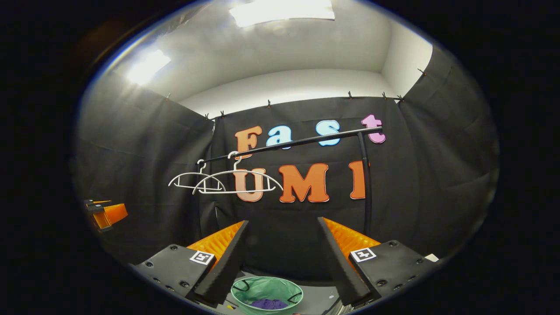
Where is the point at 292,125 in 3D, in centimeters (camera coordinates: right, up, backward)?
(10.1, 35.9, -122.5)

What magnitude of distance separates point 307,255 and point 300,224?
335 millimetres

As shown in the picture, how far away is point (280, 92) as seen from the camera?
2.180 m

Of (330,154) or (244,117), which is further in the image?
(244,117)

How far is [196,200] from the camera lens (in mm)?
1151

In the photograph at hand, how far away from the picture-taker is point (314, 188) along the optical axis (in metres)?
1.001

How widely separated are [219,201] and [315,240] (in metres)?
1.006

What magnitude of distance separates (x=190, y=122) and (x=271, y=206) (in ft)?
4.377

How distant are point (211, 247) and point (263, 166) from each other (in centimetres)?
110.8

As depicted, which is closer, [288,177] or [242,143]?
[288,177]

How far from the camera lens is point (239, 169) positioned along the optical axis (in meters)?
1.287

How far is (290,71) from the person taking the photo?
2.276m

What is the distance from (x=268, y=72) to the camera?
88.57 inches

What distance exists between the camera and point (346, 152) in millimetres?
989

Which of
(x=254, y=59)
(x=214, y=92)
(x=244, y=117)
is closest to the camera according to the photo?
(x=244, y=117)

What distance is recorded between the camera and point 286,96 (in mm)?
2126

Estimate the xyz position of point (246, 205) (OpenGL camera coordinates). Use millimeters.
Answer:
(-309, -454, -1166)

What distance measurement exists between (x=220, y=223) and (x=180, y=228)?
1.487ft

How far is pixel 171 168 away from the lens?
3.342 ft

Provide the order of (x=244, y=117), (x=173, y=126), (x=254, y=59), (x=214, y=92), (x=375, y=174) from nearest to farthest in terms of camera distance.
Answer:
(x=375, y=174), (x=173, y=126), (x=244, y=117), (x=254, y=59), (x=214, y=92)

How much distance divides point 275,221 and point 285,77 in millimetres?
2651

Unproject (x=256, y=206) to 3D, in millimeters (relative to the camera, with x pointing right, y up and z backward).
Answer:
(-211, -439, -1129)

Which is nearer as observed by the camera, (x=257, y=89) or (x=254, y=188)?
(x=254, y=188)
